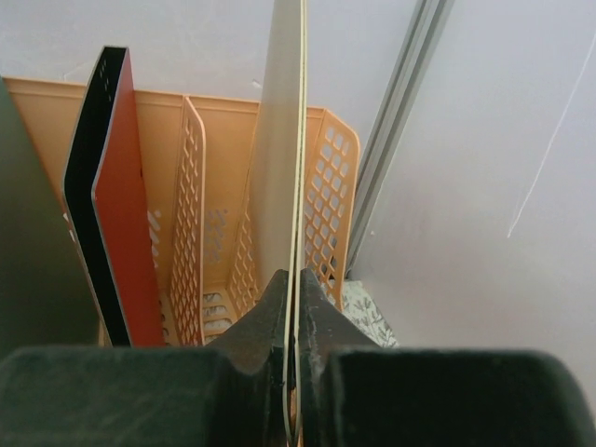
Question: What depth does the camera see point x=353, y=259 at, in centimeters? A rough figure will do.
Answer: ~68 centimeters

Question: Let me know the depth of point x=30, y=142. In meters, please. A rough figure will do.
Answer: ~0.35 meters

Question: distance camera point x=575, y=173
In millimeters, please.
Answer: ~340 millimeters

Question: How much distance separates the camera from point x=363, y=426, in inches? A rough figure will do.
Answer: ~1 inch

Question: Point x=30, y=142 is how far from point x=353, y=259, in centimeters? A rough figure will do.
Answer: ~48 centimeters

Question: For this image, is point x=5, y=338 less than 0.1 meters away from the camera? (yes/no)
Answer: no

